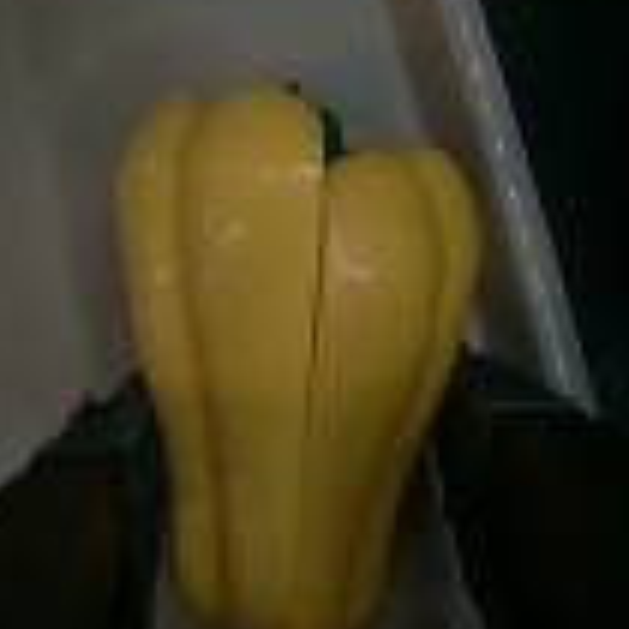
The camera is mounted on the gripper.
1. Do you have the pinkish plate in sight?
no
2. Give the pixel coordinates of a yellow squash.
(x=296, y=338)
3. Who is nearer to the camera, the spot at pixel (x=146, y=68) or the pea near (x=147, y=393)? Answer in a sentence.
I can't see the pea here.
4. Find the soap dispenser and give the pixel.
There isn't a soap dispenser in this view.
